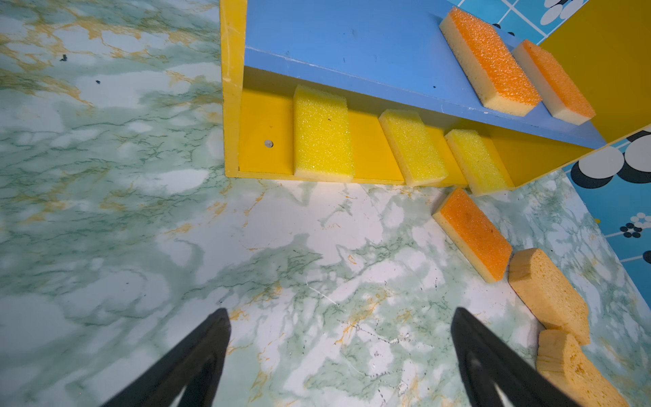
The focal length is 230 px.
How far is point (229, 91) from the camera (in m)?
0.150
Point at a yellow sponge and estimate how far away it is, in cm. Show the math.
Position in the image: (322, 129)
Opposite edges: (322, 91), (324, 180)
Apparent span = sqrt((324 - 322)^2 + (180 - 91)^2) = 89 px
True span ≈ 11.6 cm
Distance from the camera = focal length * true span / apparent span = 230 * 11.6 / 89 = 30.0 cm
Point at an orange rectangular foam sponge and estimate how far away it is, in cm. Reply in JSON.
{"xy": [459, 216], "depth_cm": 33.2}
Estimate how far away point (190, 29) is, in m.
0.301
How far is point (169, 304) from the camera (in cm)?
18.0
